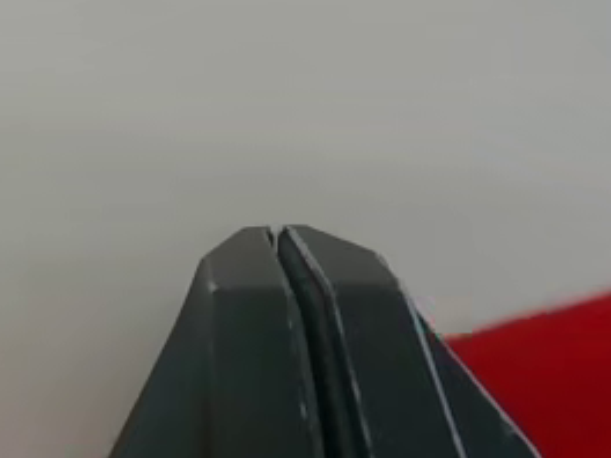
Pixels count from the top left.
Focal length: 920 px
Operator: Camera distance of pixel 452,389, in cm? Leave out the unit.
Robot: 6.8
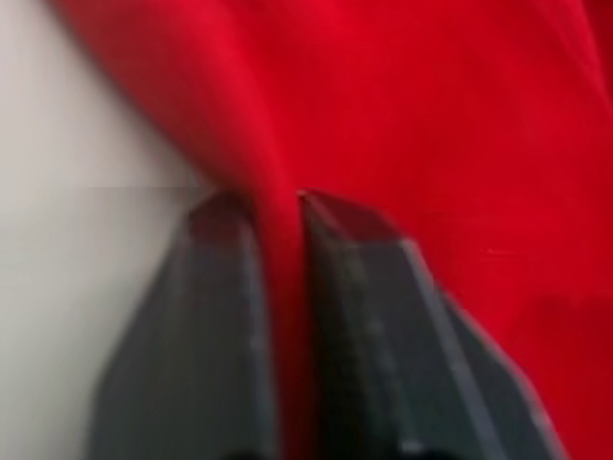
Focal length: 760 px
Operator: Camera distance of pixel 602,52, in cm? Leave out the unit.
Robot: 14.2
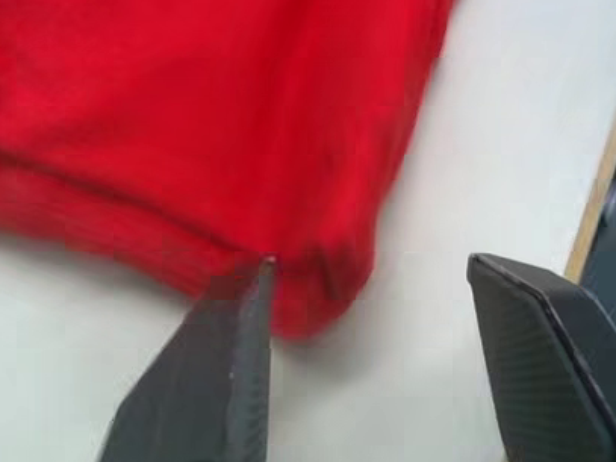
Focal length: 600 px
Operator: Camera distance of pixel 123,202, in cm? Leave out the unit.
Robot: 11.0
